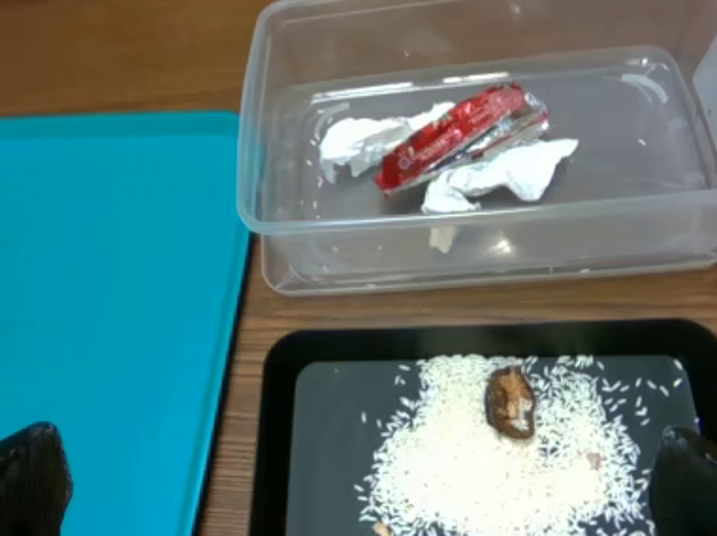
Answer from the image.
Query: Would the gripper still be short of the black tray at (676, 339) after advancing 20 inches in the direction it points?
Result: no
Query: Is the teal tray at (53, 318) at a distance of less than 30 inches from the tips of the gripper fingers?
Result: yes
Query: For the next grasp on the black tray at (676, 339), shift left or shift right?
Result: For the black tray at (676, 339), it's right.
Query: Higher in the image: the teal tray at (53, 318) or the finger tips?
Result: The teal tray at (53, 318) is higher in the image.
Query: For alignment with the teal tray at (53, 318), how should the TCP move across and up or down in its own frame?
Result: Aligning the claw with the teal tray at (53, 318) in the gripper's own frame takes 9.2 inches left and 7.1 inches down.
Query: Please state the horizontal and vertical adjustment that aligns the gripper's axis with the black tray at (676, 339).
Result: Move the gripper 7.5 inches right and 5.4 inches down.
